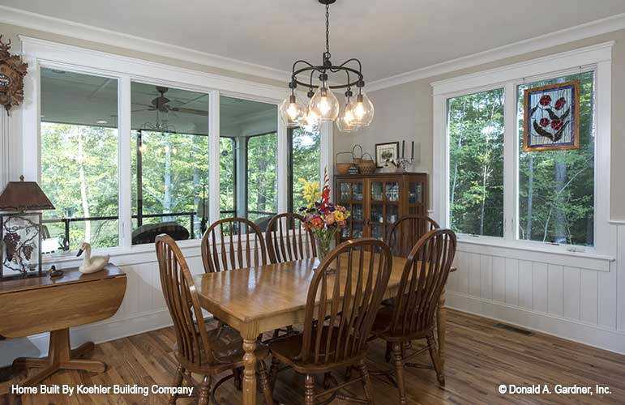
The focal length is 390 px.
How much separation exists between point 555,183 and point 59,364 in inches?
167

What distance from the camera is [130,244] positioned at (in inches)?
136

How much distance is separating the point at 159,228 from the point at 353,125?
216 centimetres

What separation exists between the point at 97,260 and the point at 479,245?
3.47 meters

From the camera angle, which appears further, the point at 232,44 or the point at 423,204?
the point at 423,204

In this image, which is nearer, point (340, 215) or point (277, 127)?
point (340, 215)

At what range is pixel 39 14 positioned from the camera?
2.88 m

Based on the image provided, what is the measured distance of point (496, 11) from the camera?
2852 mm

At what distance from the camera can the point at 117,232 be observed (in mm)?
3428

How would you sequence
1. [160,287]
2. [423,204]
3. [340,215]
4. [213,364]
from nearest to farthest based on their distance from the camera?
1. [213,364]
2. [340,215]
3. [160,287]
4. [423,204]

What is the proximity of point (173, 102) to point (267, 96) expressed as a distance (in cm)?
107

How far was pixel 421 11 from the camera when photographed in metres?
2.85

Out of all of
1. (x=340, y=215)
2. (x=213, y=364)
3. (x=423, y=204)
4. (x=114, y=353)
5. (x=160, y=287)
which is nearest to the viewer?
(x=213, y=364)

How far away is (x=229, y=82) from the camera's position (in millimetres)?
4035

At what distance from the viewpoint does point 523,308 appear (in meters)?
3.59

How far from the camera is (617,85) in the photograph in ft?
10.1

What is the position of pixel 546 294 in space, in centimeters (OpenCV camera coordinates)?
(209, 82, 345)

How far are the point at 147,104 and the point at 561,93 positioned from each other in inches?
147

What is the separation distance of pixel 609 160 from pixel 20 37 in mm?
4670

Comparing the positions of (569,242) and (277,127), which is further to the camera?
(277,127)

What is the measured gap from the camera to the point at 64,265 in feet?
10.2

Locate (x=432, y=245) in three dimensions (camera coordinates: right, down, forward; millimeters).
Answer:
(692, 246, 2230)

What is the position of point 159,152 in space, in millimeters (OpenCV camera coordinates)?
(-1461, -475, 3686)
